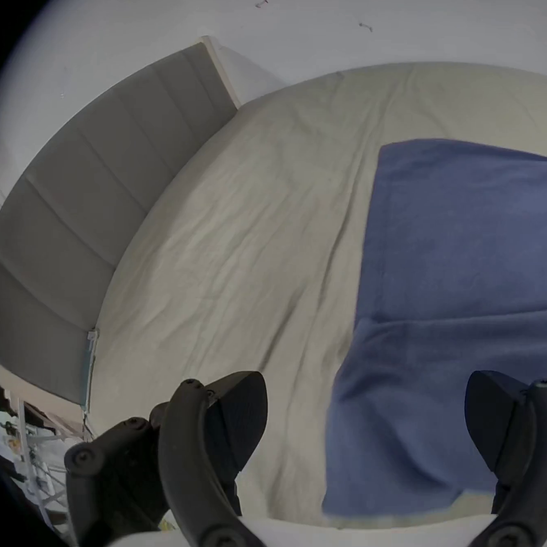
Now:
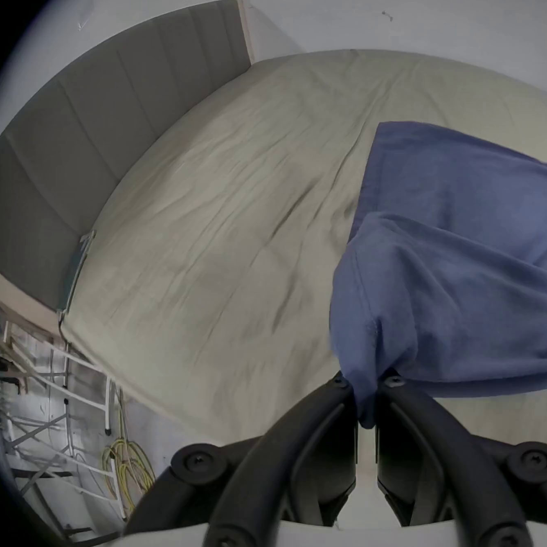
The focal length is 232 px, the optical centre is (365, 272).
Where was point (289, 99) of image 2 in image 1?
[267, 153]
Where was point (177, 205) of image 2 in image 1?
[162, 319]
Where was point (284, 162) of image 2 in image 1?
[261, 258]
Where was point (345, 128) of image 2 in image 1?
[331, 189]
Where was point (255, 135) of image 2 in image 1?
[230, 214]
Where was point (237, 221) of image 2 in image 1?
[219, 354]
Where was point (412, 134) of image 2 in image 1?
[420, 184]
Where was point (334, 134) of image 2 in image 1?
[318, 202]
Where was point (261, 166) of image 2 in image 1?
[236, 266]
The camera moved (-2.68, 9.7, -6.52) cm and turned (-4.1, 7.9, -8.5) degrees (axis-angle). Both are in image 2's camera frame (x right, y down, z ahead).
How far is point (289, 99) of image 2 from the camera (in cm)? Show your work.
Match in image 1: (267, 153)
Lens distortion: too large to triangulate
Depth by eye ≈ 37.9 cm
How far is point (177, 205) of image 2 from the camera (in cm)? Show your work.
Match in image 1: (162, 319)
Lens distortion: too large to triangulate
Depth by eye ≈ 24.5 cm
